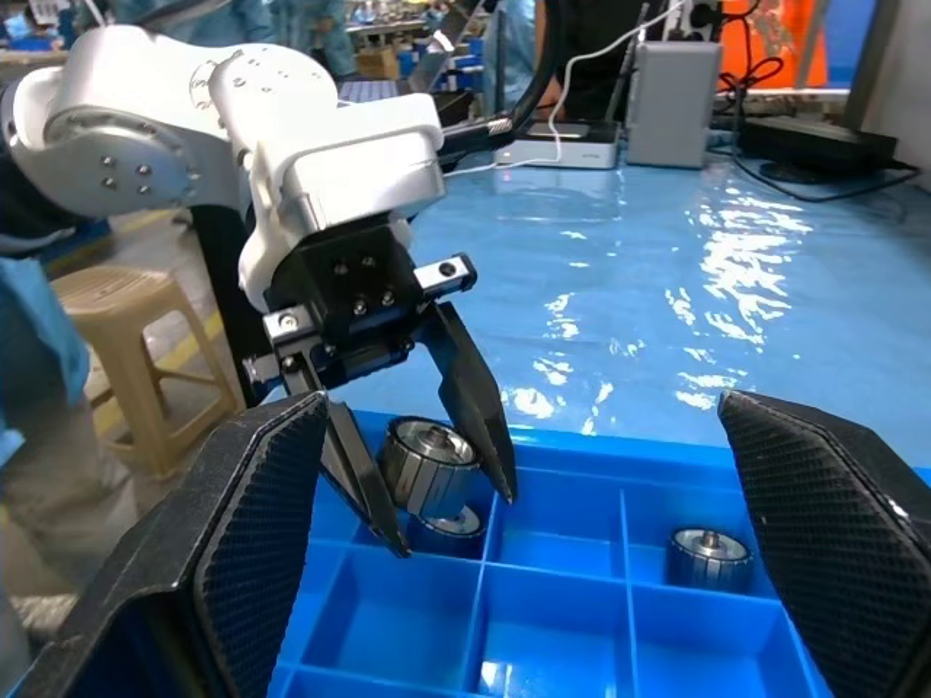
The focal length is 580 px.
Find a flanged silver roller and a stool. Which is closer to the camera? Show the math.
Flanged silver roller: pixel (428, 464), depth ≈ 17.3 cm
Stool: pixel (111, 304), depth ≈ 116.7 cm
Depths: 17.3 < 116.7
Closer to the camera: flanged silver roller
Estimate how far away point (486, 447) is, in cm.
19.4
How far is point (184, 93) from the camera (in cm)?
22.0
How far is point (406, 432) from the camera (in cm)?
18.3
